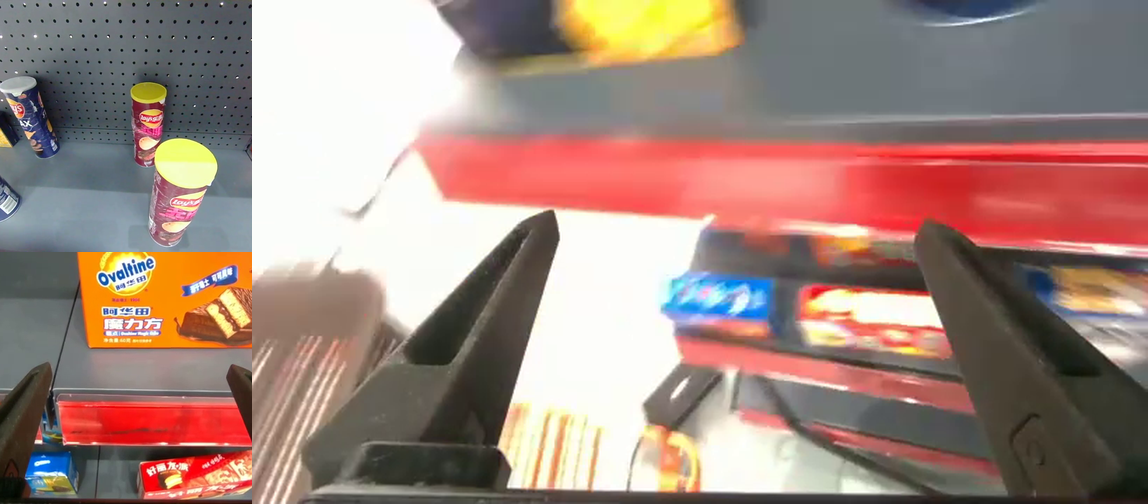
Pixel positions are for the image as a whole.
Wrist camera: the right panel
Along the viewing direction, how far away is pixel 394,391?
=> roughly 7.4 centimetres
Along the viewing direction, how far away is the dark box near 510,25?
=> roughly 23.1 centimetres
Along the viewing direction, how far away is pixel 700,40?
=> roughly 21.0 centimetres
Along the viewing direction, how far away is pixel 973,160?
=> roughly 16.1 centimetres
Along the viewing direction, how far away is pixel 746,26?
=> roughly 21.6 centimetres
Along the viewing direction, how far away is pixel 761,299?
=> roughly 49.1 centimetres
